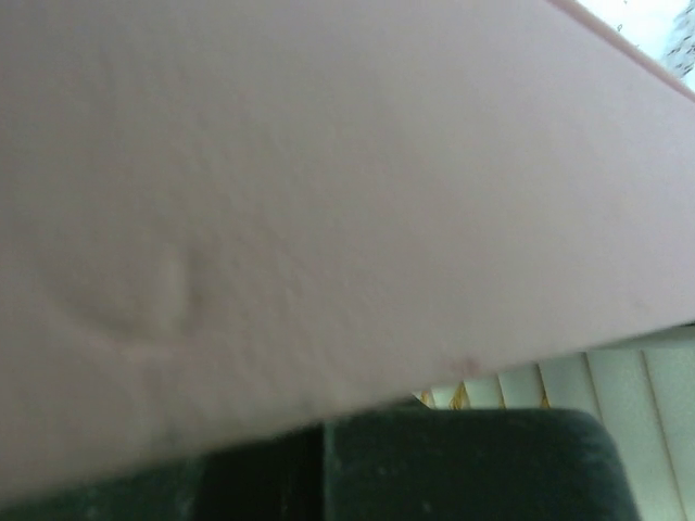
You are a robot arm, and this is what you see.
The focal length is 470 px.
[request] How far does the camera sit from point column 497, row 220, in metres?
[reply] 0.068 m
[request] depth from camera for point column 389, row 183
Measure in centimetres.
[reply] 6.0 cm
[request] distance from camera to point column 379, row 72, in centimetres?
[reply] 6.0 cm
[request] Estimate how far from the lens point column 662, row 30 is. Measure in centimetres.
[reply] 14.5 cm
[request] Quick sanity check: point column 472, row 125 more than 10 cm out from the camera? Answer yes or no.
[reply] no
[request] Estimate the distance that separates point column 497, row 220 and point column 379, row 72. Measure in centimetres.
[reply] 2.7 cm
